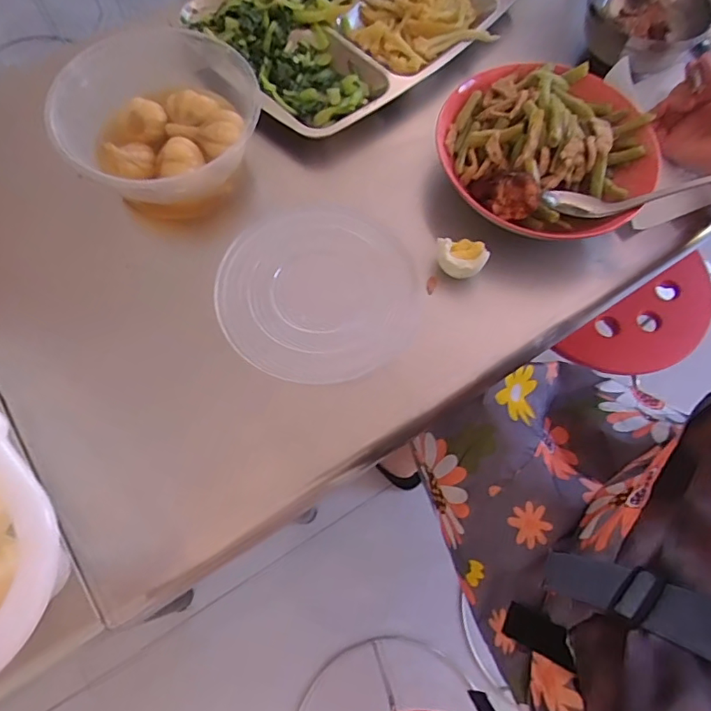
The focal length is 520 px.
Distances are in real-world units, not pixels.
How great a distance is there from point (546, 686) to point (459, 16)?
2.154ft

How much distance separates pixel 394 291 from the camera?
47.1 centimetres

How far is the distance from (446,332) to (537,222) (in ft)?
0.410

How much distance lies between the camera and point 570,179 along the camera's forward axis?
0.480m

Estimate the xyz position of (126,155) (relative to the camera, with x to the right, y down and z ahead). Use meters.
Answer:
(-0.198, -0.173, 0.454)

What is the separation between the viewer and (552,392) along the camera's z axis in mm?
617

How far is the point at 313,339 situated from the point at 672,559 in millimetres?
287

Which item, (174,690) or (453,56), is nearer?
(453,56)

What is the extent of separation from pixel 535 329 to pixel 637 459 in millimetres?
185

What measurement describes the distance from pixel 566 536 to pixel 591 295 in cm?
22.8

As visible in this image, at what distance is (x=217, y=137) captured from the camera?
44.7cm

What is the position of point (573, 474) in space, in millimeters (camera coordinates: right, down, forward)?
(229, 125, 550)

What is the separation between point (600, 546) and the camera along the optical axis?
31.8 centimetres

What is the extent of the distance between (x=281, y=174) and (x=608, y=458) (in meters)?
0.438

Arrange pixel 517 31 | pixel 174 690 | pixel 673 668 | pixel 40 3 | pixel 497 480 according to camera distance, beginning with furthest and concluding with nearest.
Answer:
pixel 40 3 → pixel 174 690 → pixel 517 31 → pixel 497 480 → pixel 673 668

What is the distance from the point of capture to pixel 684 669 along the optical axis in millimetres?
215

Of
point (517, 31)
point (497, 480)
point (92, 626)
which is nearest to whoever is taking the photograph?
point (92, 626)

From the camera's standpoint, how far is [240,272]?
17.51 inches

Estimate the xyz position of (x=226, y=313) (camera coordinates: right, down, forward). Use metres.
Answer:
(-0.107, -0.034, 0.435)

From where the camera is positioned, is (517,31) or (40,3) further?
(40,3)

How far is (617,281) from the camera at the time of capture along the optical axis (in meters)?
0.480

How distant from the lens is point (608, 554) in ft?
0.989

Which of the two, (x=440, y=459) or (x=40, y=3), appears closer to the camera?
(x=440, y=459)
